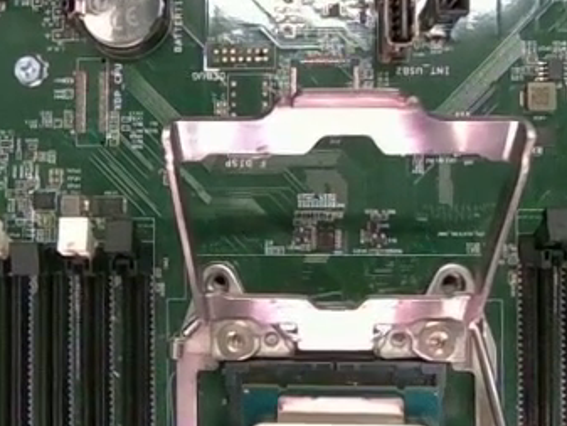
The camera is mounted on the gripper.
depth of pixel (26, 110) ... 6.4 inches.
pixel (199, 86) depth ... 6.3 inches.
viewer distance to pixel (441, 209) ... 6.3 inches.
pixel (386, 384) distance from viewpoint ... 6.1 inches.
measured distance pixel (525, 346) to pixel (386, 384) ... 1.3 inches.
